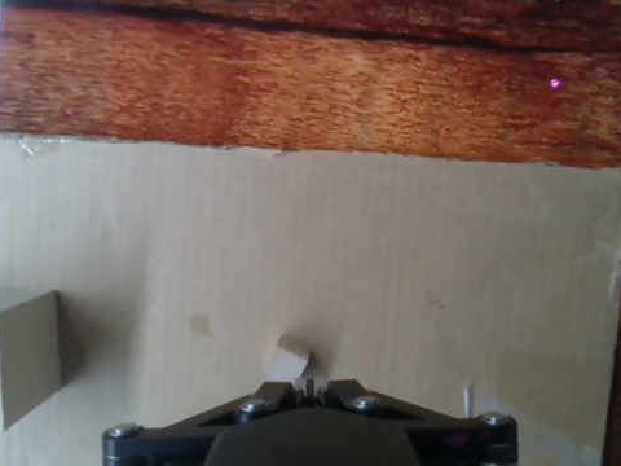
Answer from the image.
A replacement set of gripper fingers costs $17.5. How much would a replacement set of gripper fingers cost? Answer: $17.5
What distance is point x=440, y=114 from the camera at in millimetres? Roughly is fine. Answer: 332 mm
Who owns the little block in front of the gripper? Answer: The photo can't tell me who owns the block.
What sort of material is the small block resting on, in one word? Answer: Cardboard
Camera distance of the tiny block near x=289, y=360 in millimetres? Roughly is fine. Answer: 330 mm
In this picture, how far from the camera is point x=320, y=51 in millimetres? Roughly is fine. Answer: 333 mm
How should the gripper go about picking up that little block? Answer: Line the jaws up with two opposite sides of the block and close them gently before lifting.
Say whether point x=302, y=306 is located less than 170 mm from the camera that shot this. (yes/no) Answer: no
